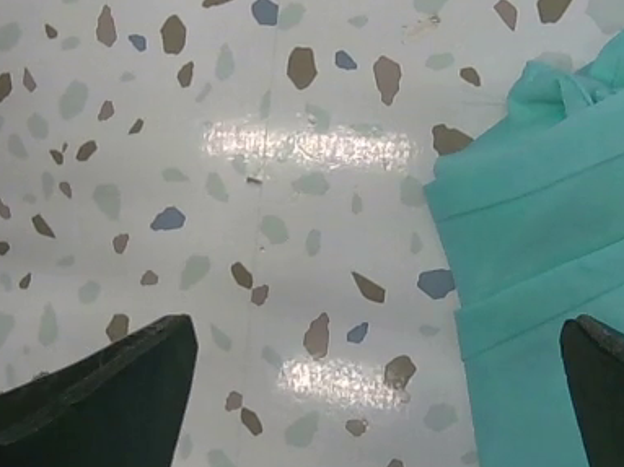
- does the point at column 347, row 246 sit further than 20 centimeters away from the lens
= Yes
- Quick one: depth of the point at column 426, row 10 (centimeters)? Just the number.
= 26.5
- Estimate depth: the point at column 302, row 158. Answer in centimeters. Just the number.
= 28.7
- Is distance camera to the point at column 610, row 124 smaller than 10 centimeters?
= No
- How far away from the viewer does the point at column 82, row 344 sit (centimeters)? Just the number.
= 33.5
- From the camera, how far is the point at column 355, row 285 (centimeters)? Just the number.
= 27.5
